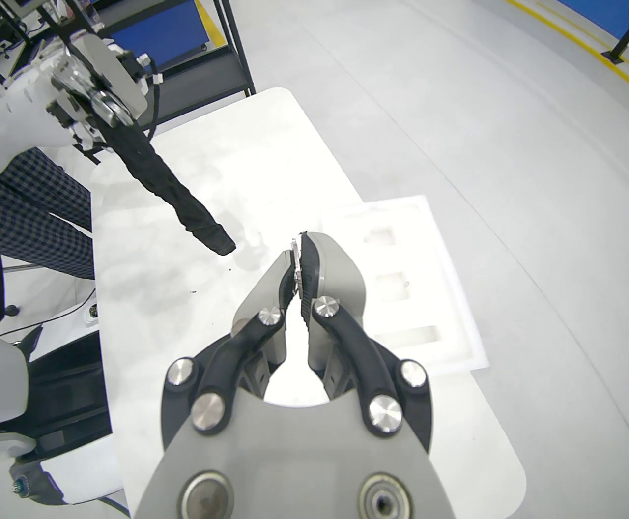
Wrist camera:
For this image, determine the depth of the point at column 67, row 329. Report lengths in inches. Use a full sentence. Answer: The depth of the point at column 67, row 329 is 28.0 in.
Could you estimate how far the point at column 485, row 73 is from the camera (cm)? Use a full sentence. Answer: The point at column 485, row 73 lies at roughly 139.1 cm from the camera.
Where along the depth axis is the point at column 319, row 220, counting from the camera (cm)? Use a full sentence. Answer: The range from the camera to the point at column 319, row 220 is 49.3 cm.
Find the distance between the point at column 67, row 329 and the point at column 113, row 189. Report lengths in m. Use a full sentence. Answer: The actual distance between the point at column 67, row 329 and the point at column 113, row 189 is close to 0.494 m.
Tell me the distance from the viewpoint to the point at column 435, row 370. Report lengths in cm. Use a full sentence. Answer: The point at column 435, row 370 has a depth from the camera of 36.0 cm.
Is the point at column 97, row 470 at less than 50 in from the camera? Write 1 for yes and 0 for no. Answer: 1
